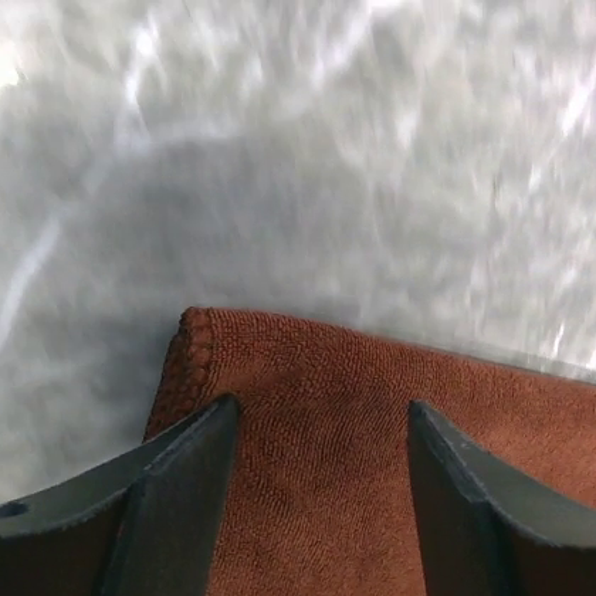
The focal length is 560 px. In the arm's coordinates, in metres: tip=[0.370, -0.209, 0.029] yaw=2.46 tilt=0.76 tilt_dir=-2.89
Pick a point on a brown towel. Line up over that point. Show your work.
Brown towel: pixel (317, 595)
Going straight down, the gripper lands at: (304, 400)
Error right in the picture ≈ 0.006 m
Error up in the picture ≈ -0.072 m
Picture right, in the arm's axes = (cos(yaw), sin(yaw)) = (cos(2.46), sin(2.46)) = (-0.777, 0.630)
Picture up, in the arm's axes = (-sin(yaw), cos(yaw)) = (-0.630, -0.777)
Move = error right × picture right + error up × picture up = 0.006 × (-0.777, 0.630) + (-0.072) × (-0.630, -0.777) = (0.041, 0.060) m
Goal = tip + move = (0.370, -0.209) + (0.041, 0.060) = (0.411, -0.149) m
Length of the move = √(0.041² + 0.060²) = 0.073 m
Lined up to begin with (within 0.02 m)? 0.073 ≥ 0.02, so no
